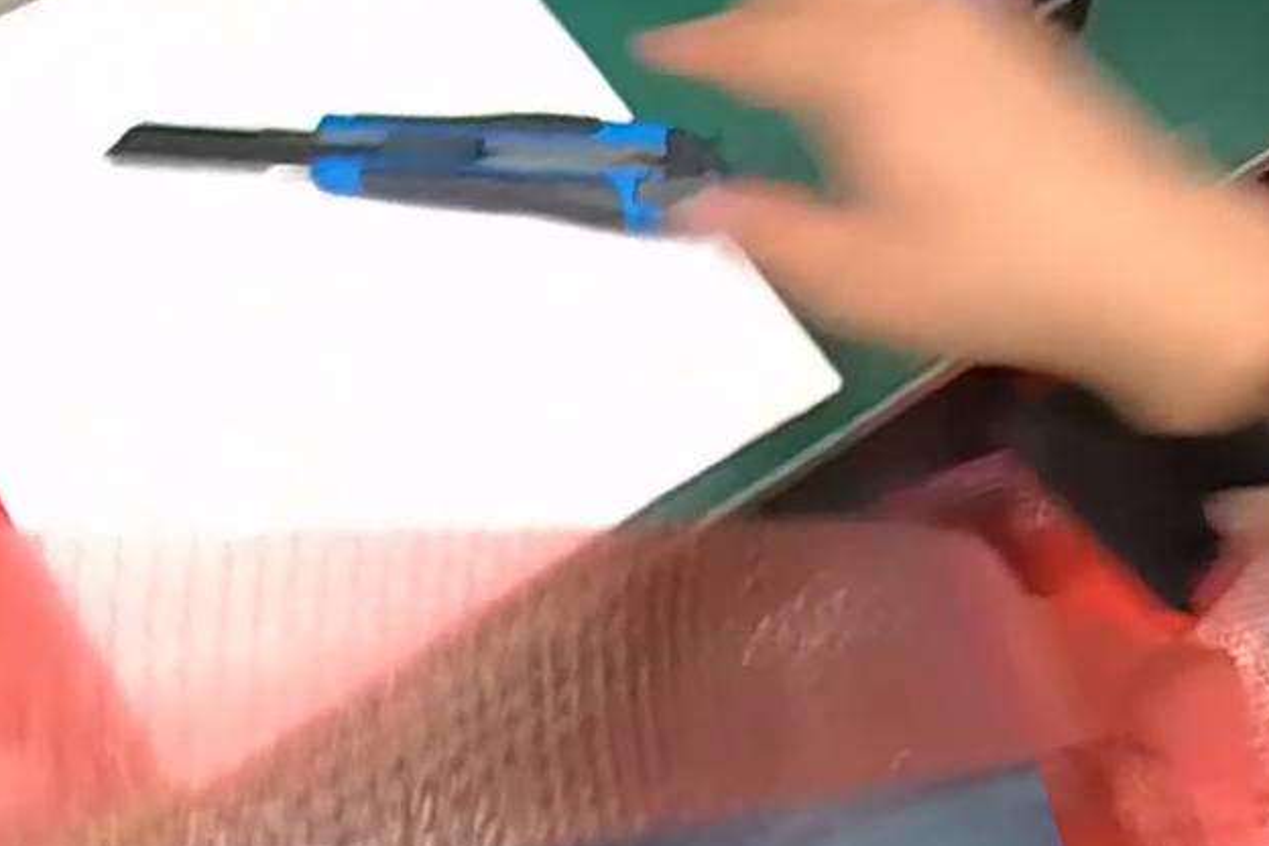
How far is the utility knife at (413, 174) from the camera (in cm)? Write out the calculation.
Edge pixels: (118, 140), (715, 182)
Physical span parallel to the image plane: about 21.1 cm
Apparent span = sqrt((715 - 118)^2 + (182 - 140)^2) = 598 px
Focal length: about 1310 px
Depth = focal length * physical span / apparent span = 1310 * 21.1 / 598 = 46.2 cm
